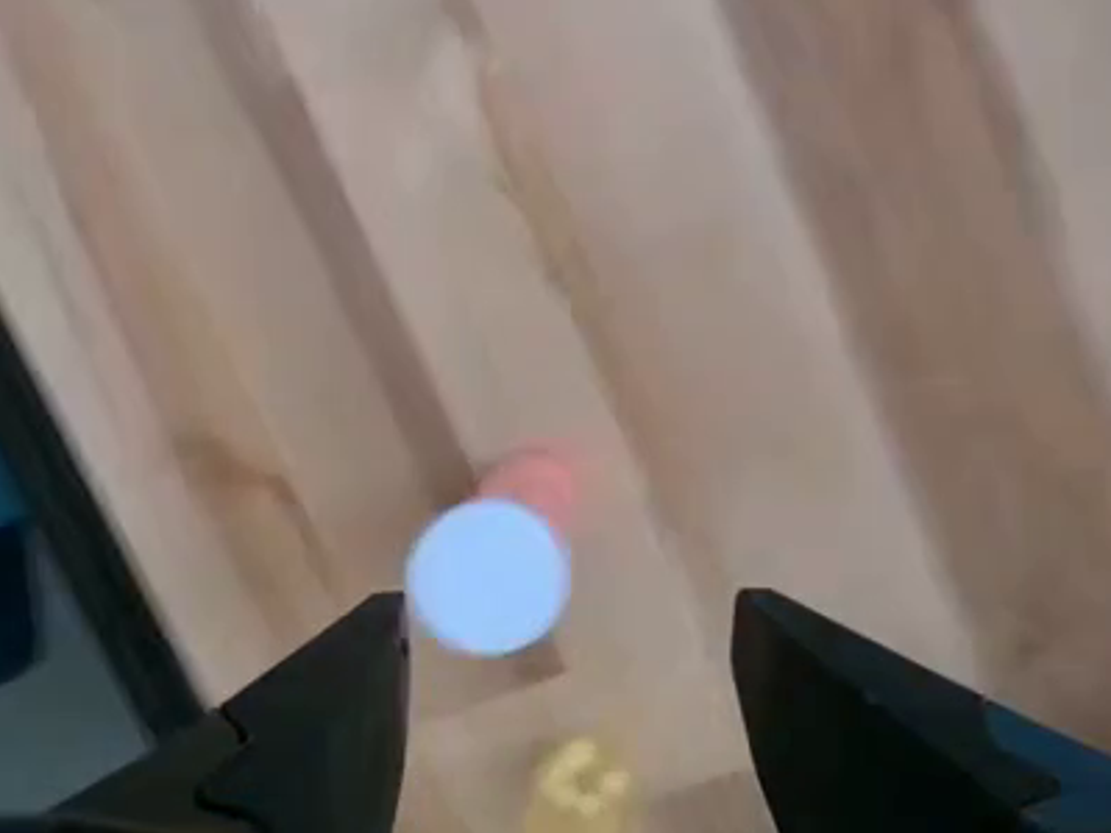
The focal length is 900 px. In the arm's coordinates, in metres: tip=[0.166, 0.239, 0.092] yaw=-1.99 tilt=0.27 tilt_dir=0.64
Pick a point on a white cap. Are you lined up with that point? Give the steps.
White cap: pixel (491, 555)
Where the gripper would land: (651, 458)
Error right in the picture ≈ -0.022 m
Error up in the picture ≈ -0.007 m
Picture right, in the arm's axes = (cos(yaw), sin(yaw)) = (cos(-1.99), sin(-1.99)) = (-0.407, -0.913)
Picture up, in the arm's axes = (-sin(yaw), cos(yaw)) = (0.913, -0.407)
Move = error right × picture right + error up × picture up = -0.022 × (-0.407, -0.913) + (-0.007) × (0.913, -0.407) = (0.003, 0.023) m
Target = tip + move = (0.166, 0.239) + (0.003, 0.023) = (0.169, 0.262) m
Distance to move = √(0.003² + 0.023²) = 0.023 m
Lined up (within 0.02 m)? 0.023 ≥ 0.02, so no
